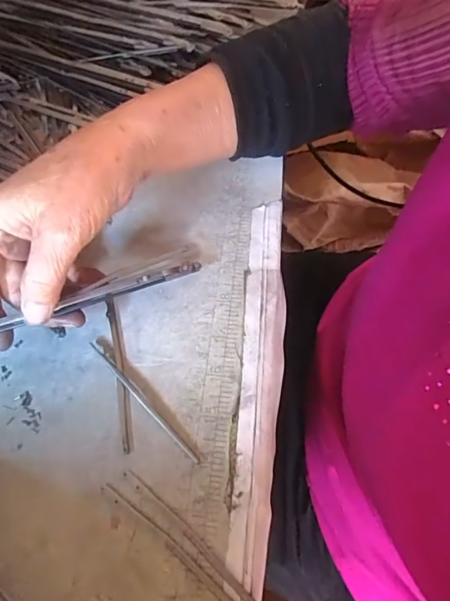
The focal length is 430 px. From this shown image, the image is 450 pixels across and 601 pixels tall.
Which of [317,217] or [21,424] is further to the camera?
[317,217]

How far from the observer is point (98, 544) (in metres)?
0.226

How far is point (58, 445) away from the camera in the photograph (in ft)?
0.807

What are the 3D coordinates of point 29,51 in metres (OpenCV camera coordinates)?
(-0.162, -0.206, 0.353)

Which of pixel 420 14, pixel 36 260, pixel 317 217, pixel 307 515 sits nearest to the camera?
pixel 36 260

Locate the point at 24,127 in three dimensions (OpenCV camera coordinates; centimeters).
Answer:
(-16.0, -13.8, 34.1)

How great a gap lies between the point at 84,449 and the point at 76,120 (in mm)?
252

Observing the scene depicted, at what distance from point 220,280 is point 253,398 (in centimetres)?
8.3

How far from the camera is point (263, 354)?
0.874 feet

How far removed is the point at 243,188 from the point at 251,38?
0.097 metres

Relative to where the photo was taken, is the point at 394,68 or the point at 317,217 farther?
the point at 317,217

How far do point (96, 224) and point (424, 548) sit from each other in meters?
0.216

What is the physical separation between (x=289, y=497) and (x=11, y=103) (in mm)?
404

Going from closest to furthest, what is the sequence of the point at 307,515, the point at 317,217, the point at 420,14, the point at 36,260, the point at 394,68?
the point at 36,260
the point at 420,14
the point at 394,68
the point at 307,515
the point at 317,217

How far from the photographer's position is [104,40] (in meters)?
0.353

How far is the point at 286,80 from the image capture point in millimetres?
286

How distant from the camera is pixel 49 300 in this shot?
231 mm

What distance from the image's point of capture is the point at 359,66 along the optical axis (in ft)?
0.965

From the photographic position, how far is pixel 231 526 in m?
0.228

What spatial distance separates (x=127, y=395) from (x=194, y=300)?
7.4cm

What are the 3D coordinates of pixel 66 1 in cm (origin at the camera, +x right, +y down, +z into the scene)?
(-13.6, -25.6, 36.6)

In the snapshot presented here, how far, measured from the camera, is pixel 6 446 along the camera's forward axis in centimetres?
24.6

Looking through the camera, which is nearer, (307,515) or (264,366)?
(264,366)
